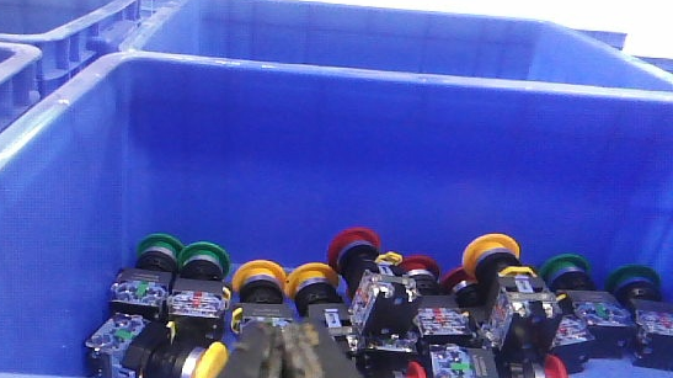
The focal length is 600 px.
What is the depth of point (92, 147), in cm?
35.4
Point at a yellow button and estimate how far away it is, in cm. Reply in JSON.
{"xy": [491, 254], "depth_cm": 41.7}
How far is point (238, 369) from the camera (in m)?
0.092
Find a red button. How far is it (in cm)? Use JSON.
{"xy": [354, 248], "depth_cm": 41.3}
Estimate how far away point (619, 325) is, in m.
0.410
